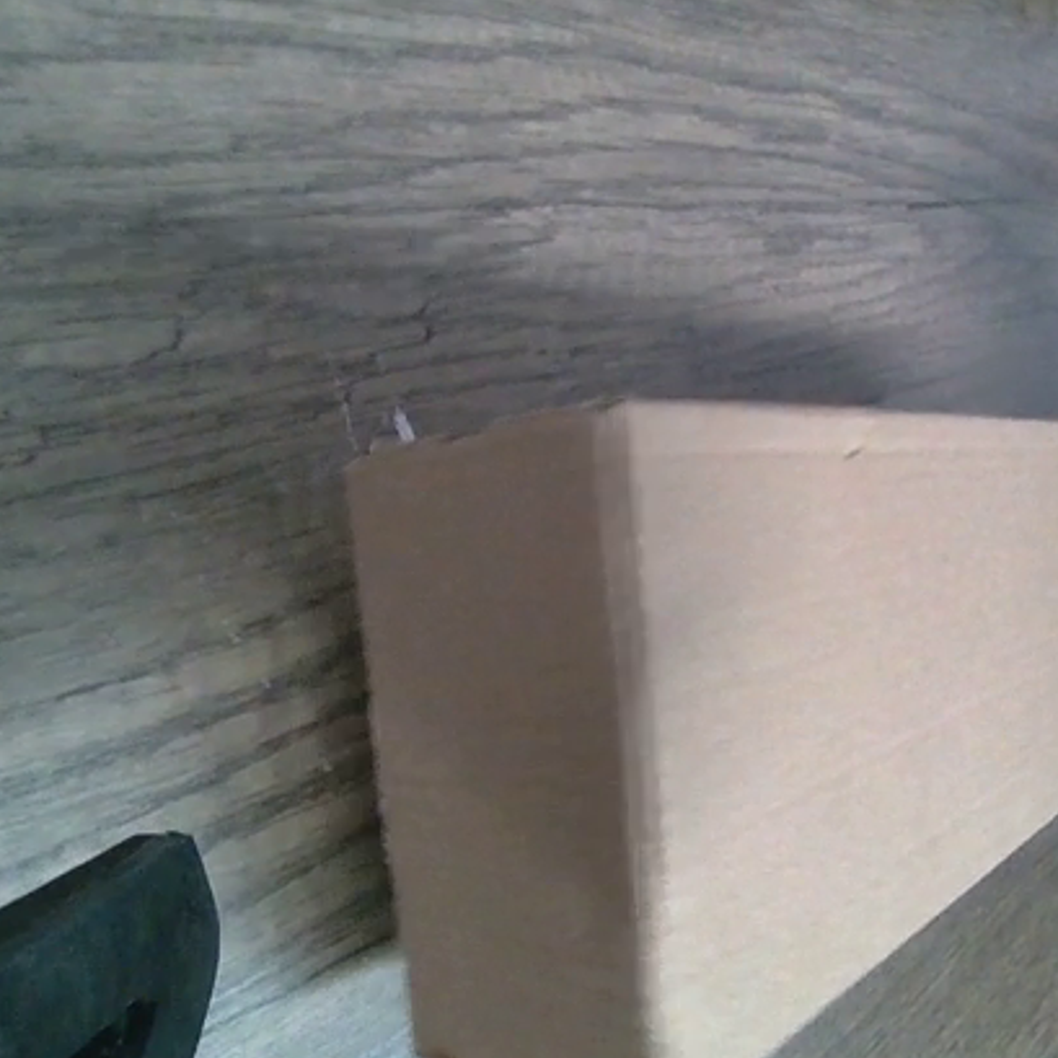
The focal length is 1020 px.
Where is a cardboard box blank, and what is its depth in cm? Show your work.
Position in the image: (738, 679)
Edge pixels: (710, 406), (774, 1049)
Size in the image = √((774 - 710)² + (1049 - 406)²) = 646 px
Real size ≈ 8.9 cm
Depth = focal length × real size / size in the image = 1020 × 8.9 / 646 = 14.1 cm
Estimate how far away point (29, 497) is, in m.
0.142
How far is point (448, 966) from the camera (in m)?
0.146
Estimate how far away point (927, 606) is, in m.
0.182
